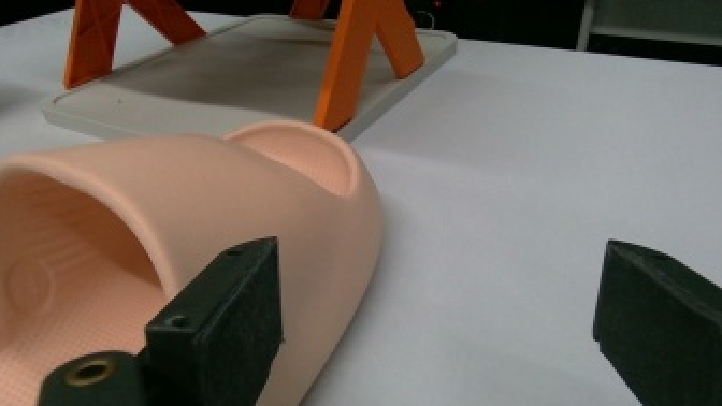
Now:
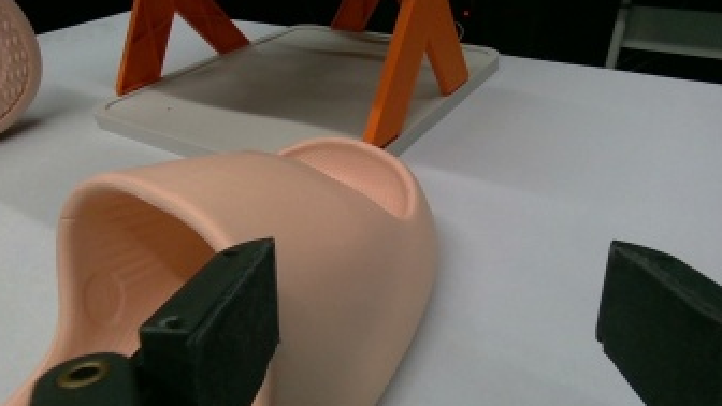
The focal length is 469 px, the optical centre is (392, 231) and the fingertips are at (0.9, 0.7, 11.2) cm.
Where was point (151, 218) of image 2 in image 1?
[79, 203]
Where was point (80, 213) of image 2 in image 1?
out of view
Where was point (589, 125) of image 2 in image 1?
[546, 104]
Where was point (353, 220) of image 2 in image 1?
[292, 199]
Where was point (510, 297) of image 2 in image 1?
[461, 274]
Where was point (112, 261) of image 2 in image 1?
[39, 247]
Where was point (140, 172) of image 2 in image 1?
[59, 155]
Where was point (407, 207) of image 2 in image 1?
[348, 186]
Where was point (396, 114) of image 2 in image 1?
[347, 98]
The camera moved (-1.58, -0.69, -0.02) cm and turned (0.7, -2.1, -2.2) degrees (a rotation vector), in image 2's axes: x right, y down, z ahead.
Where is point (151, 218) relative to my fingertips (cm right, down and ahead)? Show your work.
Same point in image 1: (79, 203)
Lens distortion: small
Corrected for the turn = (79, 203) rotated by (-0.7, 2.1, 2.2) degrees = (105, 198)
Disparity in x = 105 - 151 = -46 px
Pixels from centre = 105 - 392 = -287 px
Depth = (focal length * move right - pixels from centre * move ahead) / disparity = (469 * (-1.58) - (-287) * (-0.02)) / (-46) = (-741.02 - 5.74) / (-46) = -746.76 / (-46) = 16.2 cm
Right of the camera = (x - centre x) * depth / focal length = (151 - 392) * 16.2 / 469 = -8.3 cm
Down from the camera = (y - centre y) * depth / focal length = (218 - 231) * 16.2 / 469 = -0.4 cm
Offset = (right, down, depth) - fingertips = (-8.3, -0.4, 16.2) - (0.9, 0.7, 11.2) = (-9.2, -1.1, 5.0) cm
Between the fingers? no
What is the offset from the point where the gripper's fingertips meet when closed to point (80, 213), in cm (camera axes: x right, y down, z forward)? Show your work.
Same point in image 1: out of view, so can't triangulate
Depth by eye ≈ 13.6 cm
Right of the camera = (x - centre x) * depth / focal length = (80 - 392) * 13.6 / 469 = -9.0 cm
Down from the camera = (y - centre y) * depth / focal length = (213 - 231) * 13.6 / 469 = -0.5 cm
Offset = (right, down, depth) - fingertips = (-9.0, -0.5, 13.6) - (0.9, 0.7, 11.2) = (-9.9, -1.2, 2.4) cm
Between the fingers? no
